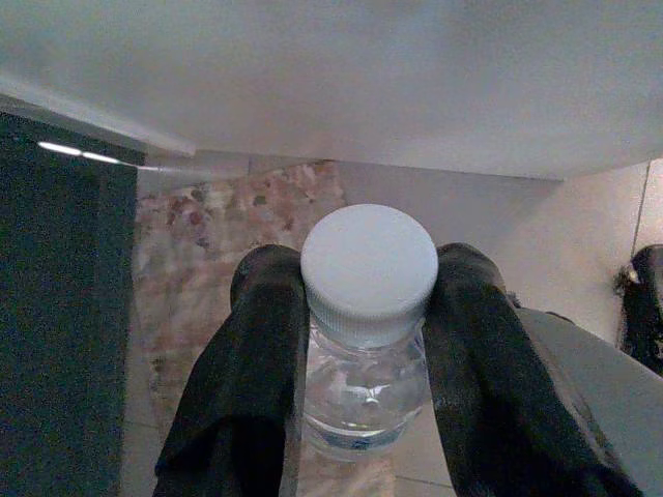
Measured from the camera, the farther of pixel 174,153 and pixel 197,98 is pixel 174,153.
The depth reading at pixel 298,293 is 76 millimetres.
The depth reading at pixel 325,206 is 678 millimetres.
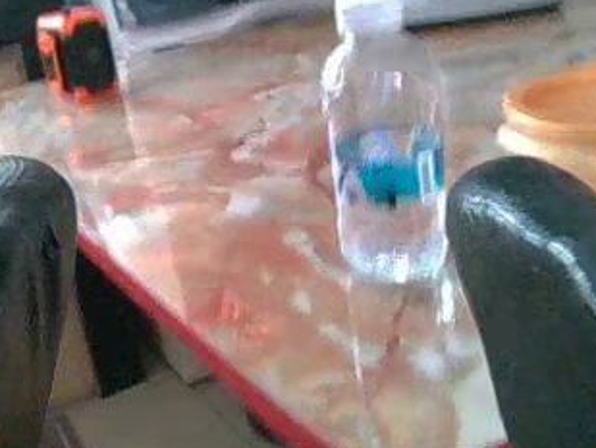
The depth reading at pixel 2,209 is 84 millimetres.
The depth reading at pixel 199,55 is 1017 millimetres.
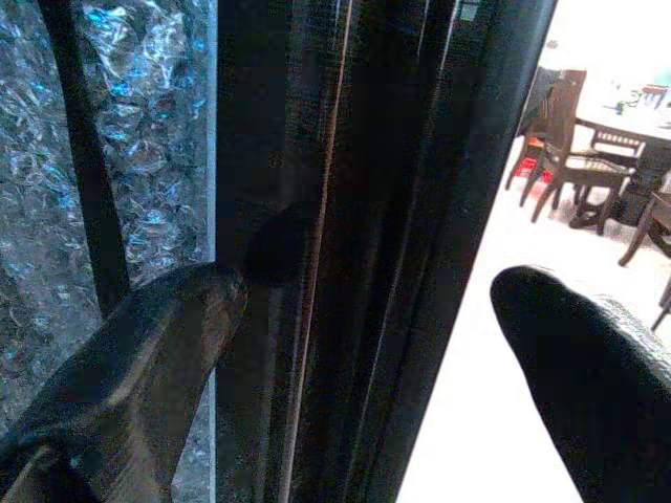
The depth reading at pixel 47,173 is 114 millimetres.
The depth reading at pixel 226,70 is 92 millimetres.
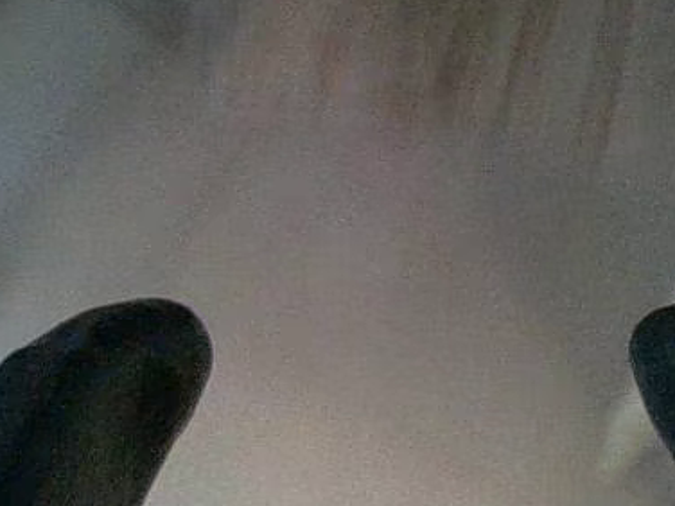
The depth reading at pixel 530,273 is 812 millimetres.
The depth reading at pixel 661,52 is 918 millimetres.
